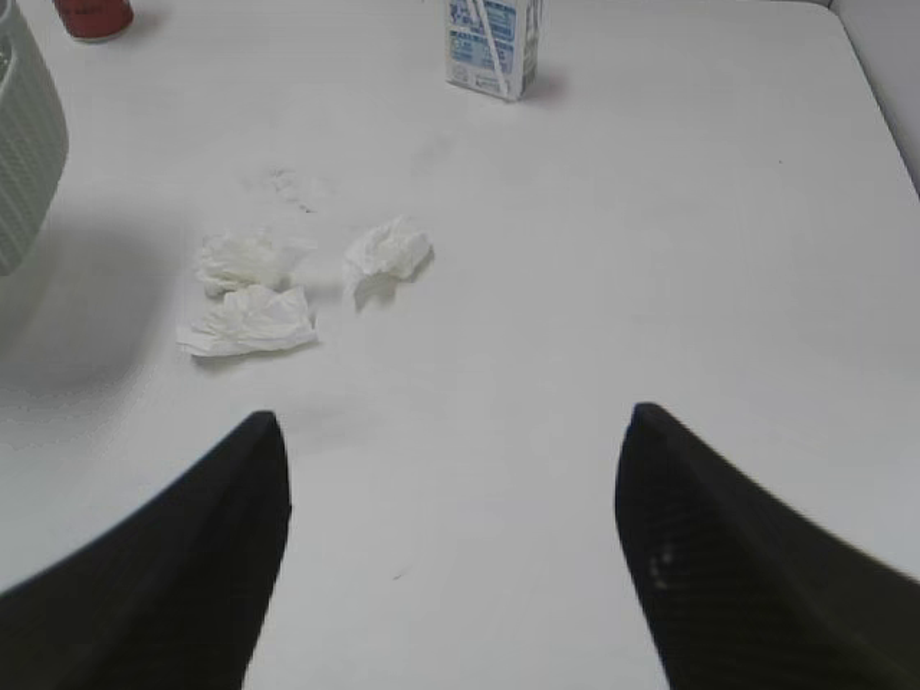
Gripper needs to go left or right to reach the wads @ (247,324)?

left

camera to the wads @ (247,324) distance pls
Spell it out.

thirty-seven centimetres

